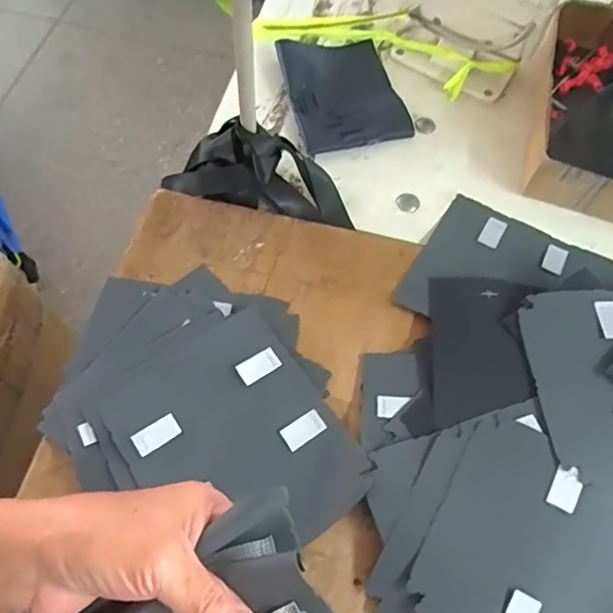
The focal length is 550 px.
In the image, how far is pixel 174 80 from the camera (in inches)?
72.31

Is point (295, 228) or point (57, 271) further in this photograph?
point (57, 271)

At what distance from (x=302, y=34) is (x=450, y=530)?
1.979ft

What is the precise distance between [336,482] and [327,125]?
15.76 inches

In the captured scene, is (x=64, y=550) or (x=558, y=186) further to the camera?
(x=558, y=186)

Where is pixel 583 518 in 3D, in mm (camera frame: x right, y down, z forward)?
(214, 164, 421)

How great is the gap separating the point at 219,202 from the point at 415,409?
0.988 ft

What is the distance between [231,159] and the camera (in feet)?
1.869

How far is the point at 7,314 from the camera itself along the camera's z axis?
0.794m

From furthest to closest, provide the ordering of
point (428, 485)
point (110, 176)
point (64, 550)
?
point (110, 176) → point (428, 485) → point (64, 550)

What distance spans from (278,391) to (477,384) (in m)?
0.175

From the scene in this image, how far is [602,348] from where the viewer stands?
0.481 m

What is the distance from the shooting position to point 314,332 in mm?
521

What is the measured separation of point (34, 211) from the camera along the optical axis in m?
1.625

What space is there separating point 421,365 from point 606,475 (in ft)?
0.557

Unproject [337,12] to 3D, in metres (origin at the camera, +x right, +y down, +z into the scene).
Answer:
(0.042, -0.392, 0.729)

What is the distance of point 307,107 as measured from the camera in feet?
2.107

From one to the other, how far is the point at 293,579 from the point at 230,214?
416 mm

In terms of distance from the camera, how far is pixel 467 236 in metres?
0.583

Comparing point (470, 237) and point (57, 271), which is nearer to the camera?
point (470, 237)

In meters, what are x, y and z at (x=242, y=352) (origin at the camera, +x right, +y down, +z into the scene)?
(-0.057, 0.041, 0.488)

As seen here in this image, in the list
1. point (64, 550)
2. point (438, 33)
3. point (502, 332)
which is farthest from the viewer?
point (438, 33)

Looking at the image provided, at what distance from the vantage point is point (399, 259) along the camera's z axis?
563mm
